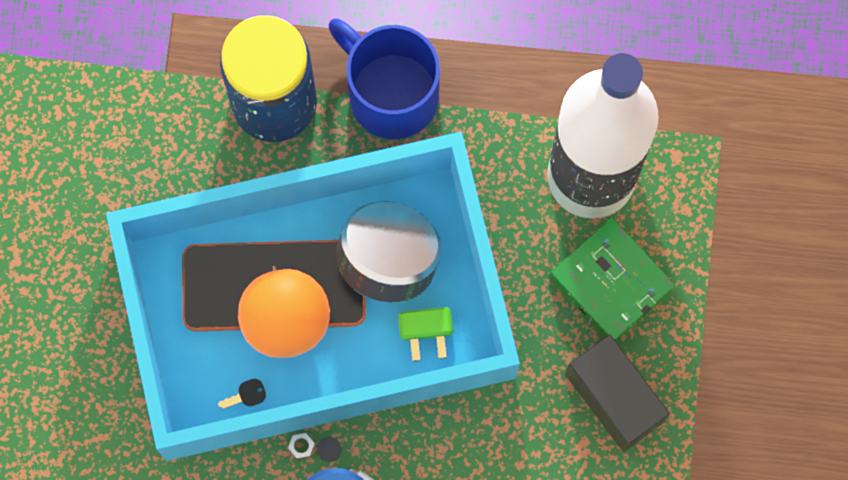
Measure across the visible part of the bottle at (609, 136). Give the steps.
True span ≈ 7.4 cm
Opposite edges: (558, 122), (649, 148)
Apparent span = sqrt((649 - 558)^2 + (148 - 122)^2) = 95 px
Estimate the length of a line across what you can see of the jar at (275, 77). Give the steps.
True span ≈ 7.2 cm
Opposite edges: (225, 87), (312, 70)
Apparent span = sqrt((312 - 225)^2 + (87 - 70)^2) = 89 px
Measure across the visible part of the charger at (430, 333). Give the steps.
True span ≈ 4.5 cm
Opposite edges: (400, 337), (453, 331)
Apparent span = sqrt((453 - 400)^2 + (337 - 331)^2) = 53 px
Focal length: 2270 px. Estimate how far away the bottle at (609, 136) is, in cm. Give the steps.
Depth = focal length * true span / apparent span = 2270 * 7.4 / 95 = 176.8 cm
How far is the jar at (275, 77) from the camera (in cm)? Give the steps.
Depth = focal length * true span / apparent span = 2270 * 7.2 / 89 = 183.6 cm
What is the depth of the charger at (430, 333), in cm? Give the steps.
Depth = focal length * true span / apparent span = 2270 * 4.5 / 53 = 192.7 cm
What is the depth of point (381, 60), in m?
1.964
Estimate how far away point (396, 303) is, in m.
1.918
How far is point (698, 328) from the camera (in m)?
1.916
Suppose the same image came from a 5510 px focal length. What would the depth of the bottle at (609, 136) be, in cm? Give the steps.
Depth = focal length * true span / apparent span = 5510 * 7.4 / 95 = 429.2 cm
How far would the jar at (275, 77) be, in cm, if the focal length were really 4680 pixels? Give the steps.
Depth = focal length * true span / apparent span = 4680 * 7.2 / 89 = 378.6 cm
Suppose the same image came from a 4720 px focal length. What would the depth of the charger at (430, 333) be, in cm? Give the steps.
Depth = focal length * true span / apparent span = 4720 * 4.5 / 53 = 400.8 cm
